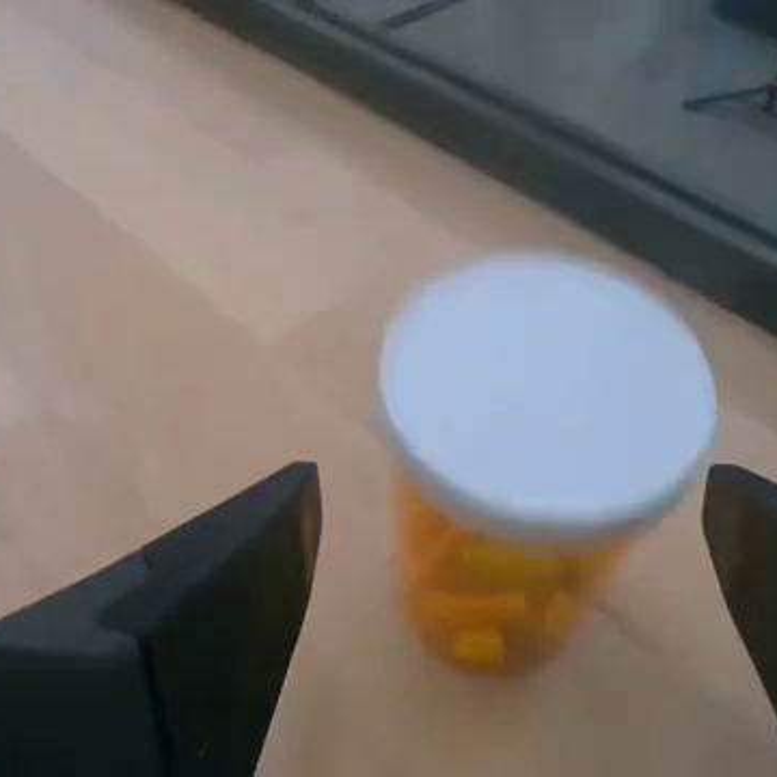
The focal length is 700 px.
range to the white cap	8.9 centimetres
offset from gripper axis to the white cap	0.2 centimetres right, then 2.5 centimetres up
